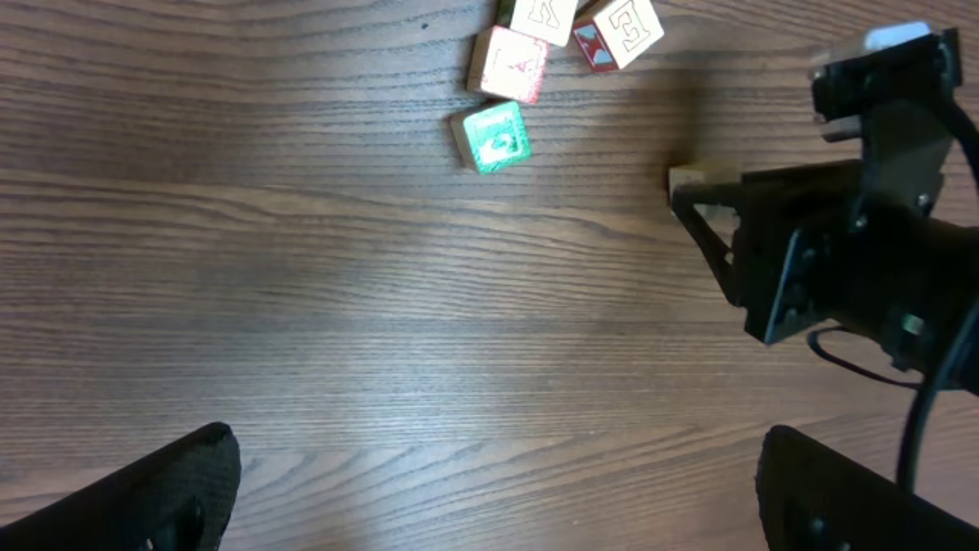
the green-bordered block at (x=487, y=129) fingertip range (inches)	7
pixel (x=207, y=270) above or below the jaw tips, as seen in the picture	above
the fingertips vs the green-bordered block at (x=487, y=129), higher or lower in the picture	lower
